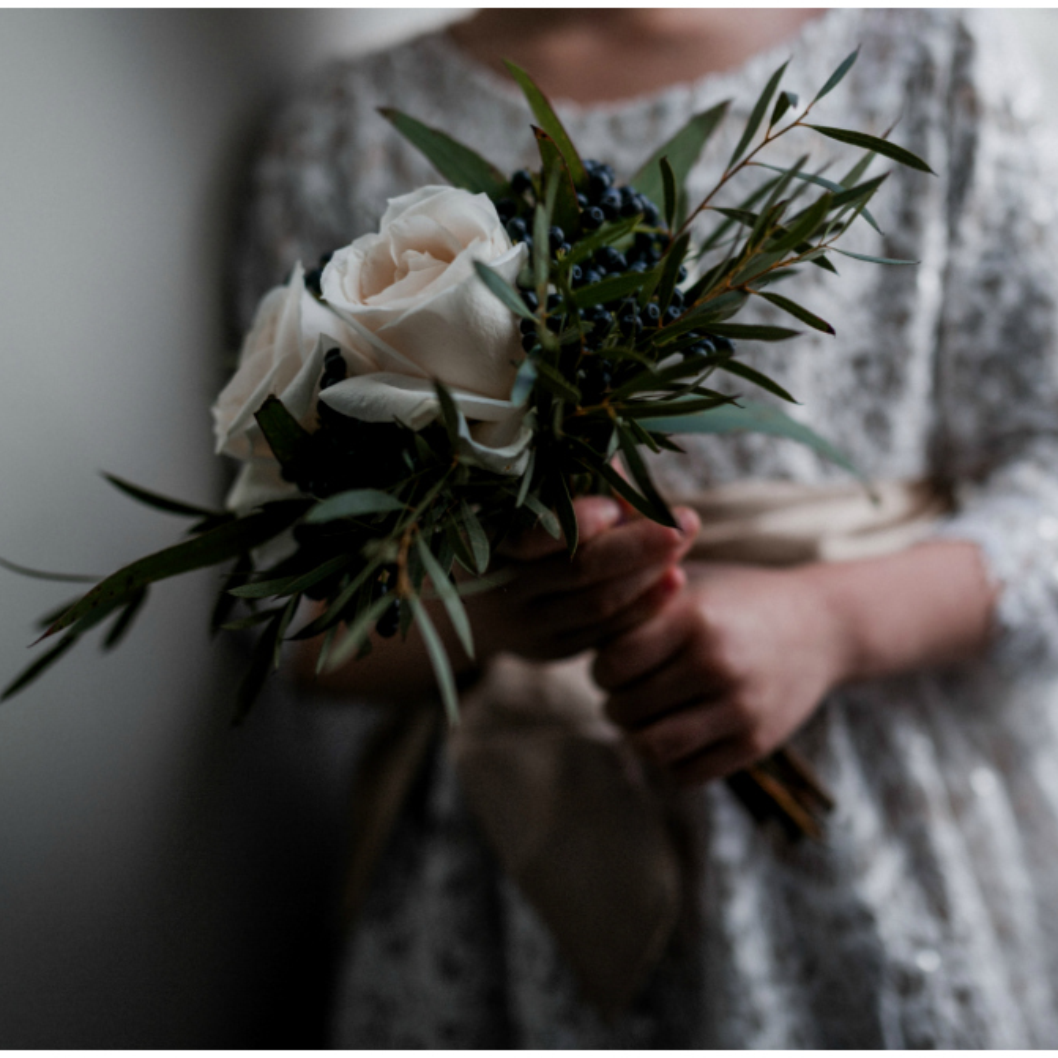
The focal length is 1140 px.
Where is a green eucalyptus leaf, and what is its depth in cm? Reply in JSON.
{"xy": [183, 558], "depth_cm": 33.3}
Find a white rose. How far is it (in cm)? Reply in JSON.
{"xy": [431, 324], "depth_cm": 29.5}
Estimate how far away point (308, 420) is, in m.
0.32
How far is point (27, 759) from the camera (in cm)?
46.6
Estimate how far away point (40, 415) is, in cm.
46.7
